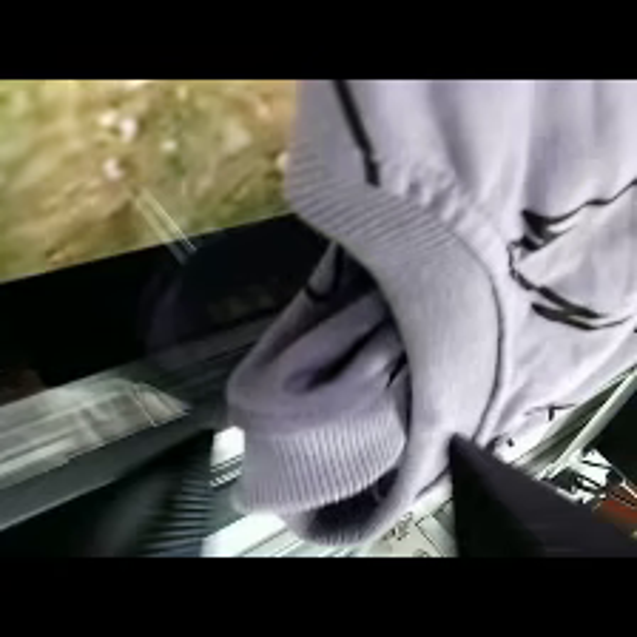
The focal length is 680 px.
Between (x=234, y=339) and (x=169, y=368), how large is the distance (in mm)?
25

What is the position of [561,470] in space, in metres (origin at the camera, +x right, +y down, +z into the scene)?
(0.214, 0.114, 0.556)

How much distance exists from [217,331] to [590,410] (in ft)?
1.16

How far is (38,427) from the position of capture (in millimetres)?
204

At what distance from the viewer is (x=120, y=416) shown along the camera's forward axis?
22.1 cm

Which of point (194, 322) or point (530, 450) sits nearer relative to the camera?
point (194, 322)

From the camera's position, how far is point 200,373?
23.8cm

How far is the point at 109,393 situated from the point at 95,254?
53 mm

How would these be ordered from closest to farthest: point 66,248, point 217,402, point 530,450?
point 66,248 < point 217,402 < point 530,450

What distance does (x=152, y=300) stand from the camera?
0.20 metres

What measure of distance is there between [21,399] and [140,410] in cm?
4.1

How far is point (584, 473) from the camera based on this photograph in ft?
1.87

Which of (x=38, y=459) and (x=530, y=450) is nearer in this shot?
(x=38, y=459)

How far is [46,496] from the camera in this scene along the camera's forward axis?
21.8cm

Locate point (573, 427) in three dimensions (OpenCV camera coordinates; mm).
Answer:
(202, 71, 502)

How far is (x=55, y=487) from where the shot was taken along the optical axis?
0.22 meters

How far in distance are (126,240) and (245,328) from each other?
0.07 meters

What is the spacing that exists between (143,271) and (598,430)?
1.430ft

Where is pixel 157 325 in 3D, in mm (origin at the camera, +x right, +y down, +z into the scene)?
(-44, -2, 212)

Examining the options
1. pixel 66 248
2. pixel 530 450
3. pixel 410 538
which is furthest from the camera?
pixel 530 450

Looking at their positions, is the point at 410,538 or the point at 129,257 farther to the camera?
the point at 410,538

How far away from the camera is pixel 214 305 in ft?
0.73

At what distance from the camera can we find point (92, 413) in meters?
0.21
